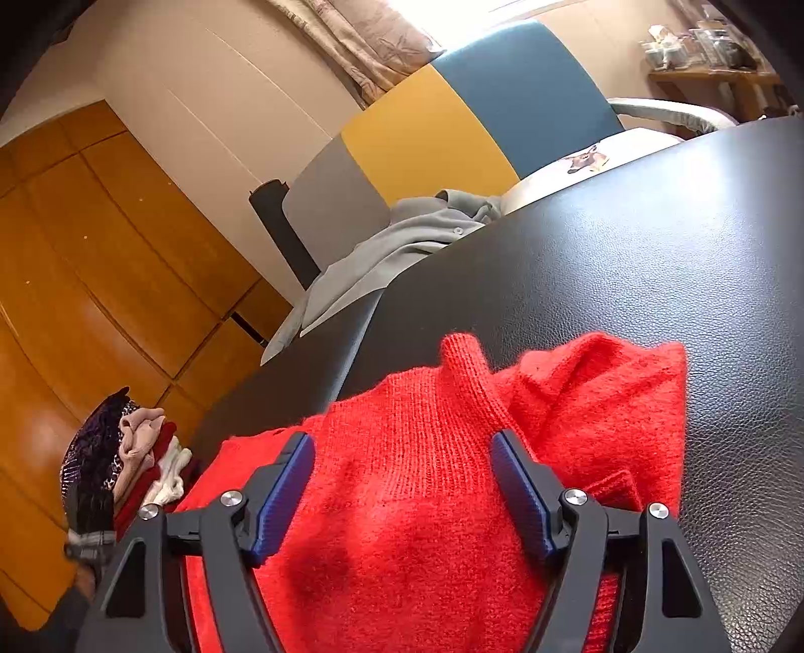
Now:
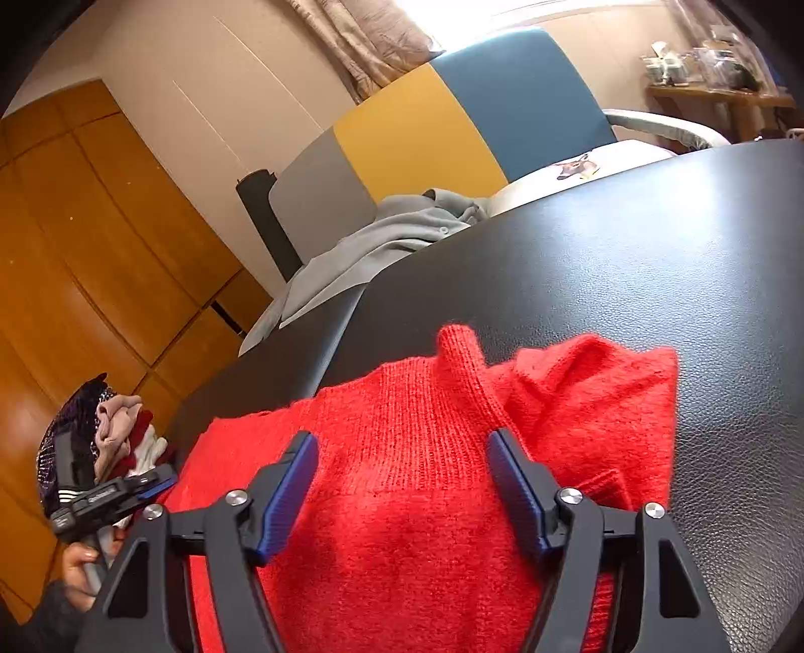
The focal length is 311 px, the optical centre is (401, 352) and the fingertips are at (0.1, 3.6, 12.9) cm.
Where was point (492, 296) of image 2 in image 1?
[507, 296]
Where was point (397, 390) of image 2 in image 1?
[403, 400]
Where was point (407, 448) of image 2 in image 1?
[414, 456]
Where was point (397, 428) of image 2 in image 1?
[405, 437]
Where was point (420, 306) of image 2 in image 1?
[438, 309]
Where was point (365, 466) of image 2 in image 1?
[375, 477]
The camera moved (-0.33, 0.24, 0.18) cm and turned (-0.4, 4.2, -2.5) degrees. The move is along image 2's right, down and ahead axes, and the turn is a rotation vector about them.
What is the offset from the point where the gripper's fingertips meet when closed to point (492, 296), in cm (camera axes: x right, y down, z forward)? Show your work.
In image 1: (507, 296)
Lens distortion: small
With the camera's turn undone = (507, 296) rotated by (0.4, -4.2, 2.5) degrees = (485, 299)
Parallax in x = 485 - 492 = -7 px, too small to triangulate
Estimated depth ≈ 23.7 cm
Right of the camera ≈ 7.2 cm
Down from the camera ≈ -4.5 cm
From the fingertips = (right, down, depth) - fingertips = (7.2, -4.5, 23.7) - (0.1, 3.6, 12.9) = (7.1, -8.1, 10.8) cm
Is that point where the fingertips would close? no
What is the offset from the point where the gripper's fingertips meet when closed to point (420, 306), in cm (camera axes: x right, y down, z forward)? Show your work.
In image 1: (438, 309)
Lens distortion: small
With the camera's turn undone = (438, 309) rotated by (0.4, -4.2, 2.5) degrees = (417, 308)
Parallax in x = 417 - 420 = -3 px, too small to triangulate
Estimated depth ≈ 29.4 cm
Right of the camera = (x - centre x) × depth / focal length = (420 - 401) × 29.4 / 311 = 1.8 cm
Down from the camera = (y - centre y) × depth / focal length = (306 - 352) × 29.4 / 311 = -4.3 cm
From the fingertips = (right, down, depth) - fingertips = (1.8, -4.3, 29.4) - (0.1, 3.6, 12.9) = (1.7, -7.9, 16.5) cm
Is that point where the fingertips would close? no
